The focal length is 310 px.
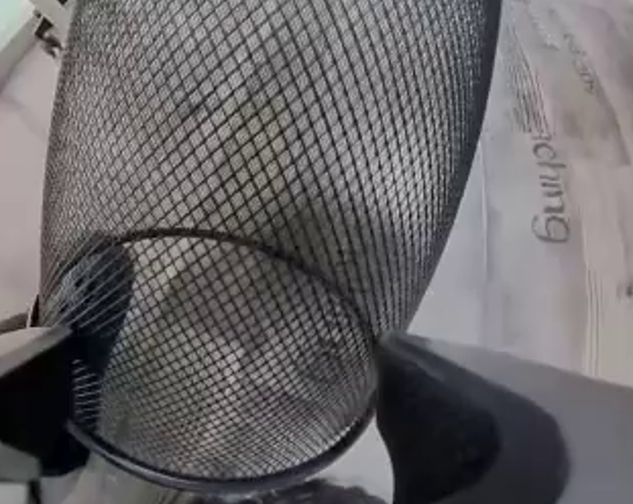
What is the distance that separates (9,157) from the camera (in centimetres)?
46.4

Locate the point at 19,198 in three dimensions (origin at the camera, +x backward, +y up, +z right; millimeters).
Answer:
(-414, 81, -571)

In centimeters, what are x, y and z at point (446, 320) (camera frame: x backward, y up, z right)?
(-27.9, -6.1, 11.4)

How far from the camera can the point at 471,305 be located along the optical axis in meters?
0.280

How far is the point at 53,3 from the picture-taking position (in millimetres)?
329

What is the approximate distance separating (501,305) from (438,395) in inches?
9.80

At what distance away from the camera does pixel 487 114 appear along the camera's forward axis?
0.333 metres

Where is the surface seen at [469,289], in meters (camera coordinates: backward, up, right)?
(-0.284, -0.036, 0.137)

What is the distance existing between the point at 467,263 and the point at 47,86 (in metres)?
0.979

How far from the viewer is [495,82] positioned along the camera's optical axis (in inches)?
13.55

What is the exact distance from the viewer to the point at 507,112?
33.0 cm

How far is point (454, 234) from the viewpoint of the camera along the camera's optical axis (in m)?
0.300

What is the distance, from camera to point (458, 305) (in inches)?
11.07

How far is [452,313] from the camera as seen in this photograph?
28.0 cm
